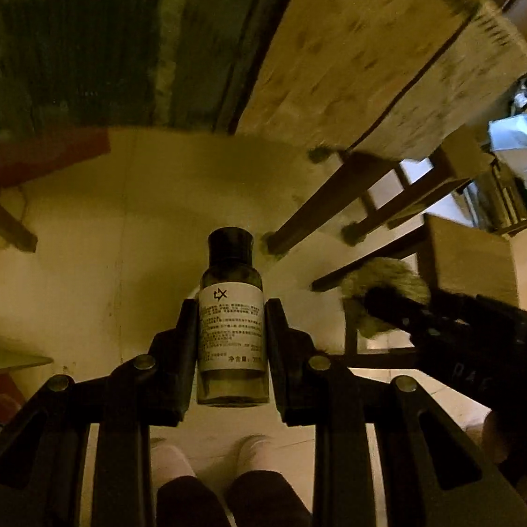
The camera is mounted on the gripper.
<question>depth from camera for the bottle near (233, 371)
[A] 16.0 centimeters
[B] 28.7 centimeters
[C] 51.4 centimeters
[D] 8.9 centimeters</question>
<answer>D</answer>
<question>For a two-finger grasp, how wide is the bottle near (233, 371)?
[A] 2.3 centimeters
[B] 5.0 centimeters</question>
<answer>A</answer>
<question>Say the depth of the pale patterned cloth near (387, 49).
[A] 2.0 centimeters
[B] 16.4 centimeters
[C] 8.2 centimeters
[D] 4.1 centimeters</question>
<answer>B</answer>
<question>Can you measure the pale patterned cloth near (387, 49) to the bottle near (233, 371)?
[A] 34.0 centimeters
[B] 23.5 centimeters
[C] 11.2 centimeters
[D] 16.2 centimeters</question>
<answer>B</answer>
